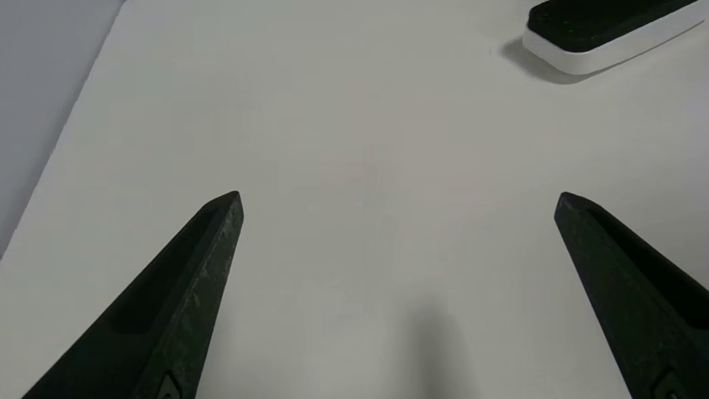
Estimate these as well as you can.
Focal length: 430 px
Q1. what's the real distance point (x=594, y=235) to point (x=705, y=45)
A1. About 287 millimeters

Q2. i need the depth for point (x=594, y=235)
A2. About 98 millimeters

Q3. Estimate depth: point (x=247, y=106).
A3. About 350 millimeters

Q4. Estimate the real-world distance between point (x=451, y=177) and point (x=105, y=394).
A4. About 230 millimeters

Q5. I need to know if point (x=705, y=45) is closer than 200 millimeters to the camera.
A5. No

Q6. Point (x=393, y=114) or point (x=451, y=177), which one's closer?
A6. Point (x=451, y=177)

